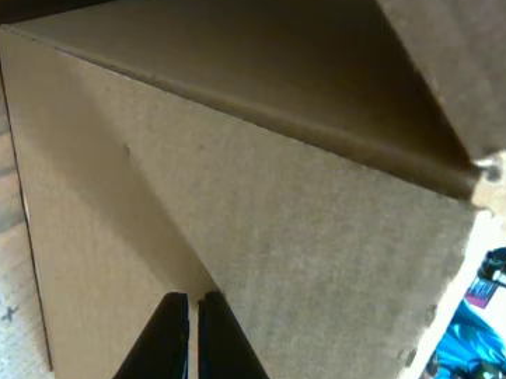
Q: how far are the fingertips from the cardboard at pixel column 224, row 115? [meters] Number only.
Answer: 0.045
